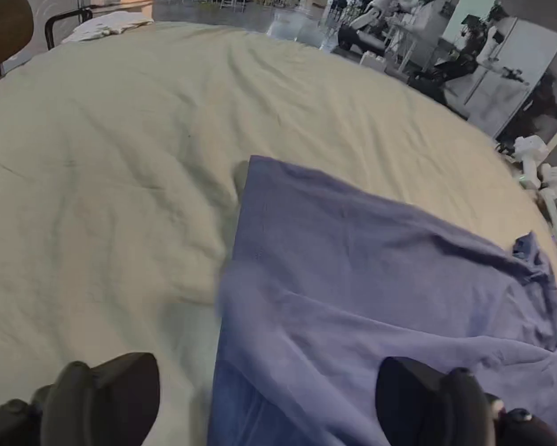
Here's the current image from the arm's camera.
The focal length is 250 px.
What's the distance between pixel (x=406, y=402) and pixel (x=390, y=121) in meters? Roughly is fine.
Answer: 0.47 meters
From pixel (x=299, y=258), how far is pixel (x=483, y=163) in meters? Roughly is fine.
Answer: 0.66 meters
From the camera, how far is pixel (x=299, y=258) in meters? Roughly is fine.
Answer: 0.19 meters
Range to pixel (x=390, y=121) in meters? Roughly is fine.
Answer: 0.42 meters
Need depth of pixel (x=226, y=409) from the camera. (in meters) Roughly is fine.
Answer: 0.11 meters
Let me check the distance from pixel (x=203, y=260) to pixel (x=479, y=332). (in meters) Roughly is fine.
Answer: 0.28 meters
